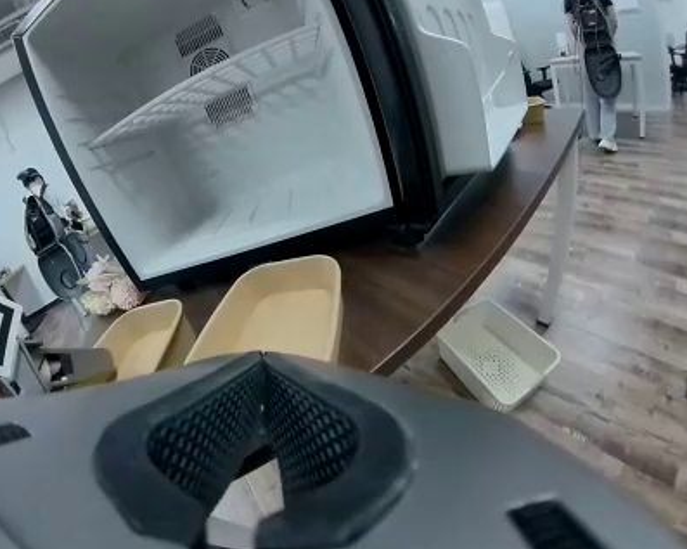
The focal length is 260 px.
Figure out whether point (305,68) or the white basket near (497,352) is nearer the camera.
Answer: Point (305,68).
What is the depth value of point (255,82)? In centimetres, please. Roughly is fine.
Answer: 36 cm.
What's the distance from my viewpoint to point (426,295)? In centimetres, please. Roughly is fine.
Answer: 26 cm.
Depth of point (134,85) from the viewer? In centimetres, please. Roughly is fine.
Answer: 31 cm.
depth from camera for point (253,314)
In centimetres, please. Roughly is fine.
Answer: 28 cm.
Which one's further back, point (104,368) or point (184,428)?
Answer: Point (104,368).
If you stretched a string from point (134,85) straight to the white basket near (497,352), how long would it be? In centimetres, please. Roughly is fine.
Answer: 133 cm.
